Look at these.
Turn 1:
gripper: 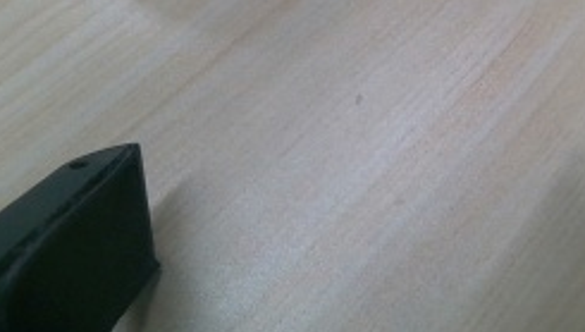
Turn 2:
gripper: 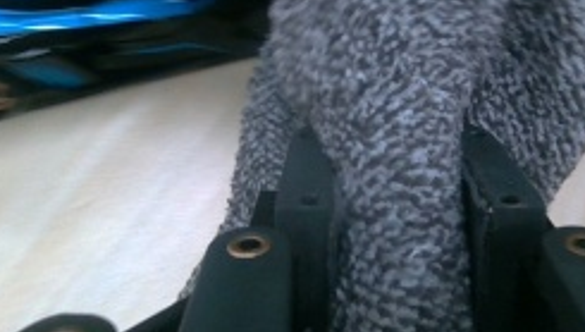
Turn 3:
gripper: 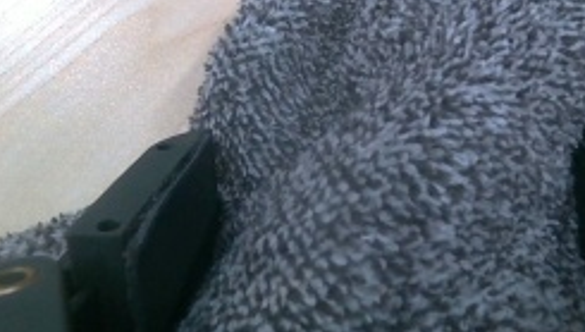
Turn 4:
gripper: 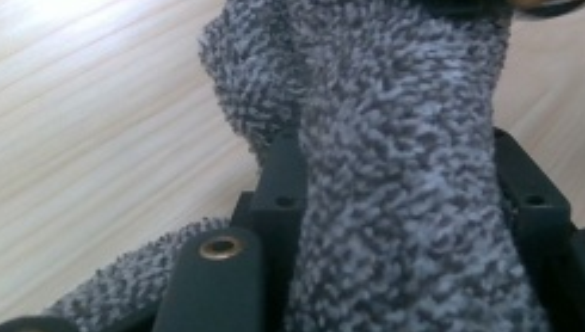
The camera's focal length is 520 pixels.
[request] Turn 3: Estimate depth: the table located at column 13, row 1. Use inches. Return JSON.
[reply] {"answer_in": 5.7}
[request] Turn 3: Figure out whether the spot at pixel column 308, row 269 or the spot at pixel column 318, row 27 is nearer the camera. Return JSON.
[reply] {"answer": "spot at pixel column 308, row 269"}
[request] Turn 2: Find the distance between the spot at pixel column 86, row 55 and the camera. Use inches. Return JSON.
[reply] {"answer_in": 5.2}
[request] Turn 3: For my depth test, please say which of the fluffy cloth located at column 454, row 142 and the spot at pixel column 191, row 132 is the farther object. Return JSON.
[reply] {"answer": "spot at pixel column 191, row 132"}
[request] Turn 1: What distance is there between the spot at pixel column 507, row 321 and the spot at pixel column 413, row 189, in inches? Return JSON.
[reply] {"answer_in": 1.2}
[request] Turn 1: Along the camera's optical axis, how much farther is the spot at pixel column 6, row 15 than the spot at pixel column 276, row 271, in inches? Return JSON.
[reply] {"answer_in": 1.2}
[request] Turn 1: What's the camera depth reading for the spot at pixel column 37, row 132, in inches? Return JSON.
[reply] {"answer_in": 4.6}
